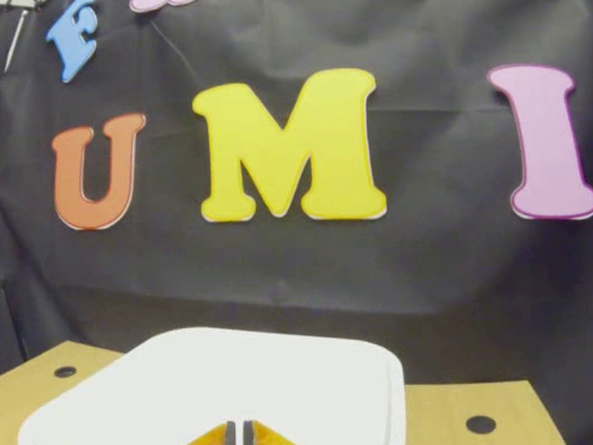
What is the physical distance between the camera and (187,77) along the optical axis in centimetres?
67.7

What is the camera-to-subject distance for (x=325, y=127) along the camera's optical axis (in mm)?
607

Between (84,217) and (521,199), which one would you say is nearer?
(521,199)

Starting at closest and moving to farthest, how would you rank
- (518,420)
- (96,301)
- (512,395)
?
(518,420)
(512,395)
(96,301)

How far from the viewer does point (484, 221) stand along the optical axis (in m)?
0.53

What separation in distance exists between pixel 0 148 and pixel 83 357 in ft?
2.59

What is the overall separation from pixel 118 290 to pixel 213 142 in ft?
1.46

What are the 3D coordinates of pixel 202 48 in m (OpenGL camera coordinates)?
(-0.179, 0.425, -0.662)

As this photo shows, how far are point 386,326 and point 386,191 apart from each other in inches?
10.20

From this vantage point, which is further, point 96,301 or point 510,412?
point 96,301

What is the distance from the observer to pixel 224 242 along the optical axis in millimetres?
677

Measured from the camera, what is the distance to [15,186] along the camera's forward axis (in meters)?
0.84

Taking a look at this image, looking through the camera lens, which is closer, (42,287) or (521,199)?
(521,199)

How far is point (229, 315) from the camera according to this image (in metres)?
0.68

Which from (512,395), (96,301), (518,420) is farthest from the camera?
(96,301)

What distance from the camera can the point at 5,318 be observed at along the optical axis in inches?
32.77

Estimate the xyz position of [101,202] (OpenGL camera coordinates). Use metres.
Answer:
(-0.451, 0.067, -0.760)

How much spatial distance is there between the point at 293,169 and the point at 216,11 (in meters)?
0.45

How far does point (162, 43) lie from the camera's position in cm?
69.3

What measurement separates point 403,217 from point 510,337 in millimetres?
317

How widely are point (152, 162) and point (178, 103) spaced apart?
0.502 feet

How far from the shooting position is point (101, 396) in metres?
0.18

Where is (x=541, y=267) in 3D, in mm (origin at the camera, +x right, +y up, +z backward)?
(417, -65, -502)
